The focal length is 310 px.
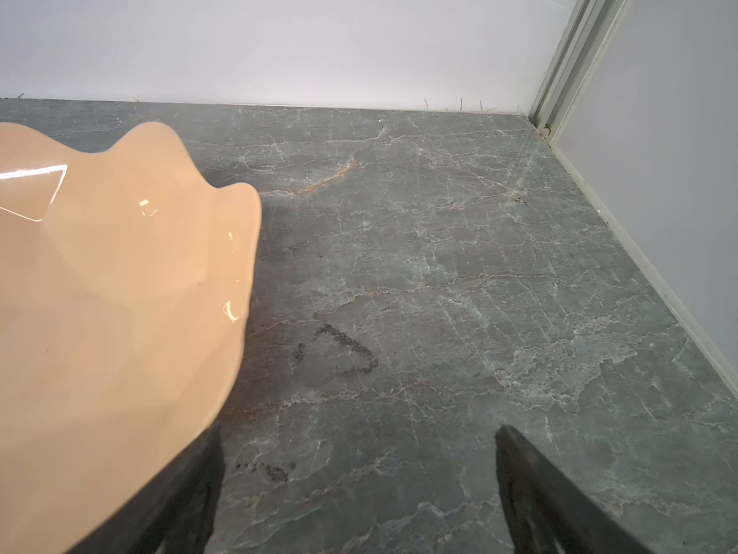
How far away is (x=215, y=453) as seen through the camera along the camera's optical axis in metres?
0.109

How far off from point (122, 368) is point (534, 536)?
0.191 m

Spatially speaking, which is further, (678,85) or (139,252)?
(678,85)

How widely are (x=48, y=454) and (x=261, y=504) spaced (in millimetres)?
98

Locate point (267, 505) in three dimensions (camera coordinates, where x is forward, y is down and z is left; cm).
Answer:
(14.3, 9.6, 4.6)

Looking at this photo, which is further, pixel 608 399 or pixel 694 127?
pixel 694 127

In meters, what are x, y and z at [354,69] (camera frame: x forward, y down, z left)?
(0.379, -0.240, 0.018)

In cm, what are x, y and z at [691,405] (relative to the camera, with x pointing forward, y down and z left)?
(18.8, 6.8, -18.3)

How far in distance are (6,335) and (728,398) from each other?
41.2cm

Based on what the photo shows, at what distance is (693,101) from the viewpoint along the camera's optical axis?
0.870 ft

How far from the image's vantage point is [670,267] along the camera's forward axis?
28.4 centimetres

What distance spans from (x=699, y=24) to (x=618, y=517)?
35.2 centimetres

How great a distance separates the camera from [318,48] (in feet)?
1.179

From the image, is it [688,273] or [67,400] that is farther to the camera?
[688,273]

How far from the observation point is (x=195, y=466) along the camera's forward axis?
8.7cm

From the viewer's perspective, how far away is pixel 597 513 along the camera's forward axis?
69mm

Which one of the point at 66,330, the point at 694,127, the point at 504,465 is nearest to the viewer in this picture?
the point at 504,465

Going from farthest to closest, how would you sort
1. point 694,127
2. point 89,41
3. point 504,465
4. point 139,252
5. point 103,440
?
point 89,41
point 694,127
point 139,252
point 103,440
point 504,465

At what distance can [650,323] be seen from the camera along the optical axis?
22.0 centimetres

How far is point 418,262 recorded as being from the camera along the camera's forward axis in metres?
0.235

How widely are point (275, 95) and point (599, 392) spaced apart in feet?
1.397

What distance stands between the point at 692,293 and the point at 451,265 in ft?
0.672

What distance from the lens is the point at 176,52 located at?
34.8 cm
